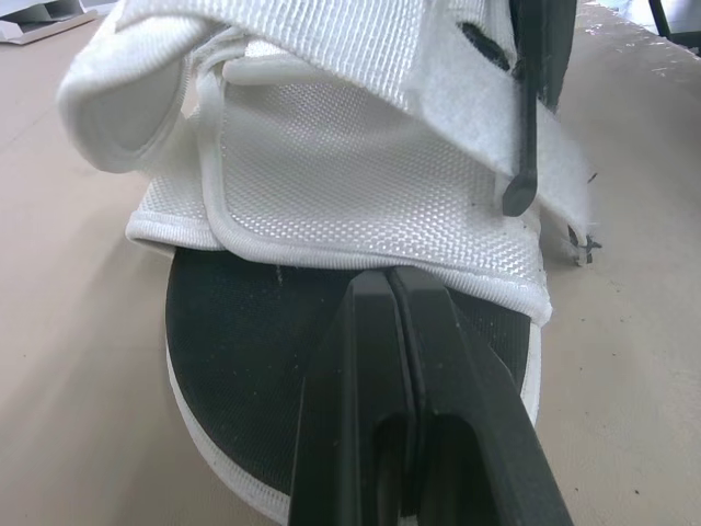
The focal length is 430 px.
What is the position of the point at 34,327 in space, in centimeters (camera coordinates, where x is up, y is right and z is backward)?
(-2.3, -11.4, -15.2)

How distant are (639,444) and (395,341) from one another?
3.54 inches

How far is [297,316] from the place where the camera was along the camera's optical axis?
0.101m

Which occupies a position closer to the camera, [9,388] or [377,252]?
[377,252]

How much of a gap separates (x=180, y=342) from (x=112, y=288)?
0.264 ft

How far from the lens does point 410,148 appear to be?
10.6 cm

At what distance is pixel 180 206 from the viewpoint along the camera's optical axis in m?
0.120

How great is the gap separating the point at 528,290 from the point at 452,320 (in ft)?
0.109

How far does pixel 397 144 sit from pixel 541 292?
0.162ft

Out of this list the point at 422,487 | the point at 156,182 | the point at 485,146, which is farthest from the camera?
the point at 156,182

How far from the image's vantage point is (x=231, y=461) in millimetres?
89

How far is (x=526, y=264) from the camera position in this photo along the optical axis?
0.308 ft

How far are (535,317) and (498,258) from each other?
1.7 centimetres

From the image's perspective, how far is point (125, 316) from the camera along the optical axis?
15.0 cm

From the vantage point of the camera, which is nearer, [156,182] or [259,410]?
[259,410]

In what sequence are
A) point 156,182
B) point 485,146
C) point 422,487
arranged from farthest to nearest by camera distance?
point 156,182, point 485,146, point 422,487

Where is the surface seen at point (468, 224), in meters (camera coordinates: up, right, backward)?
(0.009, 0.026, -0.095)

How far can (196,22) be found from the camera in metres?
0.070

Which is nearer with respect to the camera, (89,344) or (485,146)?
(485,146)

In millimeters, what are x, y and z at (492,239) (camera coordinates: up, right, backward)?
(5, 31, -94)

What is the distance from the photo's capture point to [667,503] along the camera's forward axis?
0.320ft

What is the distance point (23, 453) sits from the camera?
115 millimetres

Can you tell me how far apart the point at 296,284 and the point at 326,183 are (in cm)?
2.6
